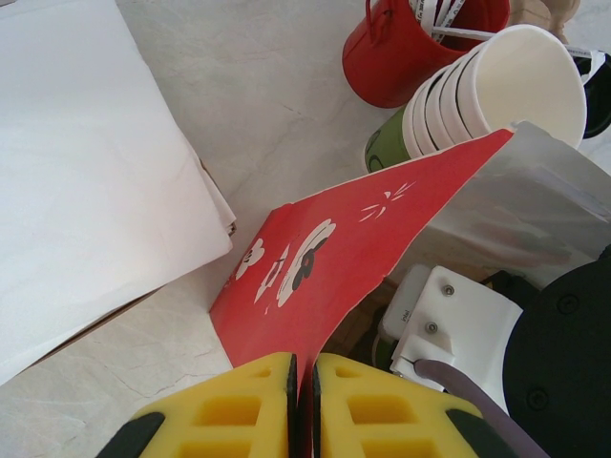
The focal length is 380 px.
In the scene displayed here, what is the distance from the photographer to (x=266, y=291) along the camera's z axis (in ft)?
0.592

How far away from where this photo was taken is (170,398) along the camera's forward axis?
67mm

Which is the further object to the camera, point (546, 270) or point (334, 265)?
point (546, 270)

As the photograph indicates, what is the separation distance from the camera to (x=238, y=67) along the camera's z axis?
347mm

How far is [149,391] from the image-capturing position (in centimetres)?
30.9

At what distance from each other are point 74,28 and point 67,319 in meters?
0.195

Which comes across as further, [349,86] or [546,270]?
[349,86]

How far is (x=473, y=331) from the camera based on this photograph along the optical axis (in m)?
0.169

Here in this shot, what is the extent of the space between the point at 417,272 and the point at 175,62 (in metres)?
0.279

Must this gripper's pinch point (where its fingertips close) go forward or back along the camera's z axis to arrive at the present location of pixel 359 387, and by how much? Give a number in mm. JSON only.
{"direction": "back", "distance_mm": 22}

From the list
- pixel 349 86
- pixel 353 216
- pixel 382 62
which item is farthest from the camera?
pixel 349 86

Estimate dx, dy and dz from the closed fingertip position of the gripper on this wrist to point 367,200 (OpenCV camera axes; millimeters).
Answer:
(22, -45, 38)

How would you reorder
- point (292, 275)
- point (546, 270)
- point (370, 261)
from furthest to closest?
point (546, 270) → point (292, 275) → point (370, 261)

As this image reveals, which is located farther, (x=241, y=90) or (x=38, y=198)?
(x=241, y=90)

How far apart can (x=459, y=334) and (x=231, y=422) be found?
13.1 centimetres

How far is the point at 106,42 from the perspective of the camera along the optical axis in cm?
25.7

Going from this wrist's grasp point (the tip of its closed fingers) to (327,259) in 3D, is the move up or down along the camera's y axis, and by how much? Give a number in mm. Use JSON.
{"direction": "up", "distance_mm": 26}

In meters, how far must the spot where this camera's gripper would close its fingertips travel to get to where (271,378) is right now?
0.020

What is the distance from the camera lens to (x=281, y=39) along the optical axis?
361 millimetres

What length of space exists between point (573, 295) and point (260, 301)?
124mm

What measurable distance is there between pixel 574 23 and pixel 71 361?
680 millimetres

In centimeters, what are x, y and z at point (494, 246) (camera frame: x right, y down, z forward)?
(9.9, 0.8, 19.1)

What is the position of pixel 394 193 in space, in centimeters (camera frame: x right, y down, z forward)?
(2.9, -1.1, 11.5)

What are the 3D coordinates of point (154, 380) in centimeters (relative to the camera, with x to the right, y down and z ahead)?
(-12.2, 12.5, 31.0)

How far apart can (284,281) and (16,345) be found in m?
0.192

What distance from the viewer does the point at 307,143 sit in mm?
363

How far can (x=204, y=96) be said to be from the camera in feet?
1.104
